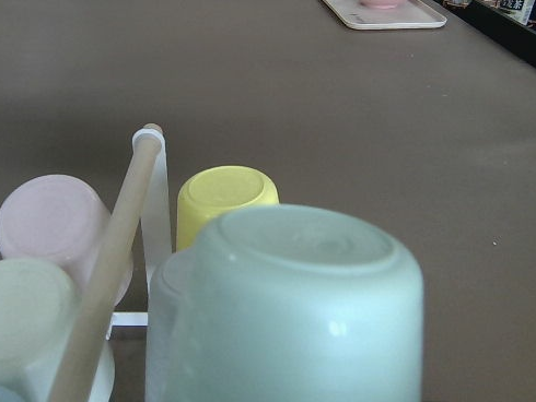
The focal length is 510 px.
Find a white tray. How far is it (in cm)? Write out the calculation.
Position in the image: (411, 14)
Edges: (328, 6), (445, 21)
Size in pixels = √((445 − 328)² + (21 − 6)²) = 118 px
Physical size ≈ 25.2 cm
Distance = focal length × physical size / size in pixels = 510 × 25.2 / 118 = 108.9 cm
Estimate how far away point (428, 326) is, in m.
0.401
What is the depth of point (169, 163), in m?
0.605
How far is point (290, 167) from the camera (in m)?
0.598
